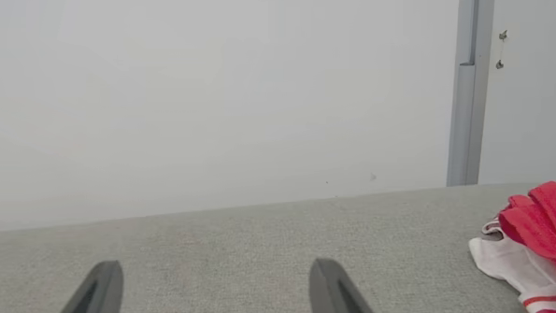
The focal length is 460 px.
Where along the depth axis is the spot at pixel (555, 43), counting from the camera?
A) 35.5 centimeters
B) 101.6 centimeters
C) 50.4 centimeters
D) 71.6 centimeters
D
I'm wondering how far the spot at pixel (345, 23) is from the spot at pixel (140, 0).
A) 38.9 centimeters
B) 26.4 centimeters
B
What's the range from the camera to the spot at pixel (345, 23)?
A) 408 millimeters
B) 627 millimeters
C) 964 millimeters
B
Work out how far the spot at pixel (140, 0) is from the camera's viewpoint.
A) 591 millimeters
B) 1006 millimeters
A
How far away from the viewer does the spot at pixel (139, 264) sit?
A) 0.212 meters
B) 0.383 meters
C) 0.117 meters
B
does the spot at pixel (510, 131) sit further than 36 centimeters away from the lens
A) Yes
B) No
A
